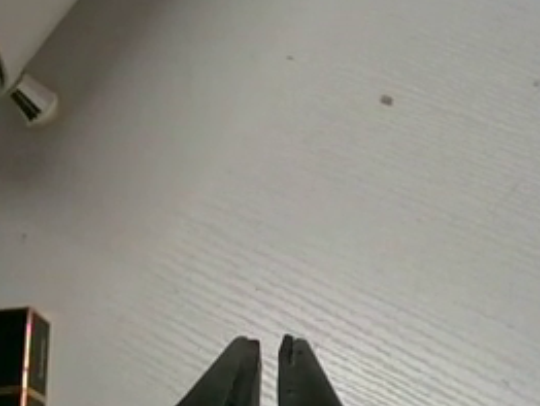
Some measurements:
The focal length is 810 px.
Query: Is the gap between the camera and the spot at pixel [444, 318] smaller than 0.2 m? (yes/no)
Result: no
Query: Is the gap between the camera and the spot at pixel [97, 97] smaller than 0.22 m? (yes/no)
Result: no
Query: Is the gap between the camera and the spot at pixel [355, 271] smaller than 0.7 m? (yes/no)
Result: yes
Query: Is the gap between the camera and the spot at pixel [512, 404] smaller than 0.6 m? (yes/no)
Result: yes
